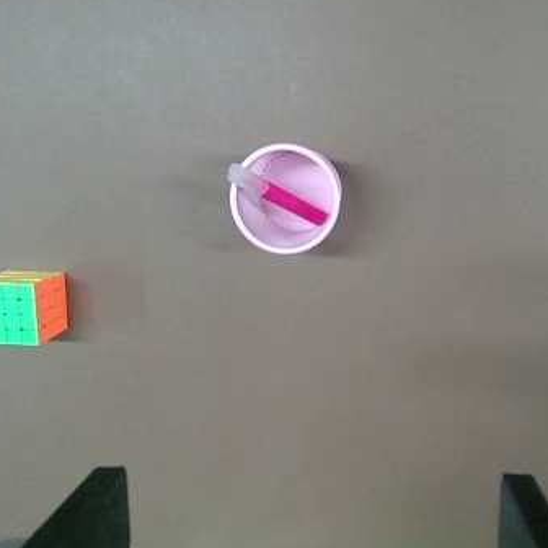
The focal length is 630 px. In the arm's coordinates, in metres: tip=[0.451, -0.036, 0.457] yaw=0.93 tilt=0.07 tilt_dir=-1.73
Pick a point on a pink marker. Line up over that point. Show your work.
Pink marker: pixel (242, 176)
Where the gripper would land: (373, 278)
Gap right in the image: about -0.099 m
Gap up in the image: about 0.097 m
Image right, in the arm's axes = (cos(yaw), sin(yaw)) = (cos(0.93), sin(0.93)) = (0.598, 0.802)
Image up, in the arm's axes = (-sin(yaw), cos(yaw)) = (-0.802, 0.598)
Move = gap right * image right + gap up * image up = -0.099 * (0.598, 0.802) + 0.097 * (-0.802, 0.598) = (-0.137, -0.021) m
Target = tip + move = (0.451, -0.036) + (-0.137, -0.021) = (0.314, -0.057) m
Length of the move = sqrt((-0.137)^2 + (-0.021)^2) = 0.139 m
Already lined up (within 0.02 m)? 0.139 >= 0.02, so no
